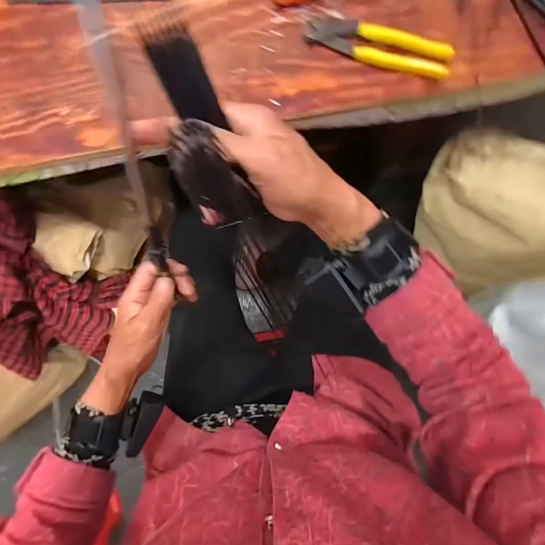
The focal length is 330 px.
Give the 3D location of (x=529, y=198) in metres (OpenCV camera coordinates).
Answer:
(0.425, -0.123, 0.541)

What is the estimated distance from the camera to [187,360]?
19.56 inches

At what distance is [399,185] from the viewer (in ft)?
3.331

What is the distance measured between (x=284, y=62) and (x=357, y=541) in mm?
448

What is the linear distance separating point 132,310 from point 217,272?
177 millimetres

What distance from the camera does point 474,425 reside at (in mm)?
242

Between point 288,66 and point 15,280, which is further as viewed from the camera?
point 15,280

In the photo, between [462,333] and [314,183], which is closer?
[314,183]

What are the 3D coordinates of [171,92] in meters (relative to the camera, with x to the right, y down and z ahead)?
(-0.062, -0.111, 0.203)

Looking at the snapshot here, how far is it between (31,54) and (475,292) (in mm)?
888

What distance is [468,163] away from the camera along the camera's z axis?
1.934 ft

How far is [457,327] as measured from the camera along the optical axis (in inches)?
10.62

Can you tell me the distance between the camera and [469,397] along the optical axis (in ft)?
0.865

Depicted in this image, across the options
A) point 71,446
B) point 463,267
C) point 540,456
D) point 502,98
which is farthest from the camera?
point 463,267

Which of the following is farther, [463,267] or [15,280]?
[463,267]

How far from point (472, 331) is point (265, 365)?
0.334m

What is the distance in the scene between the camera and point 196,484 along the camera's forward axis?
36.1 centimetres

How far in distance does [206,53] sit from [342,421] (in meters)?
0.453

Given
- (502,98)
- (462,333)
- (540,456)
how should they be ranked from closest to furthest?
(540,456) → (462,333) → (502,98)

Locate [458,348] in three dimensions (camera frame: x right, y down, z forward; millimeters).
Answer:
(153, 62, 269)

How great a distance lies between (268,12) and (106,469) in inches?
21.84

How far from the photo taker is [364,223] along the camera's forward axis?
253 millimetres

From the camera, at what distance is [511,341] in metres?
0.572
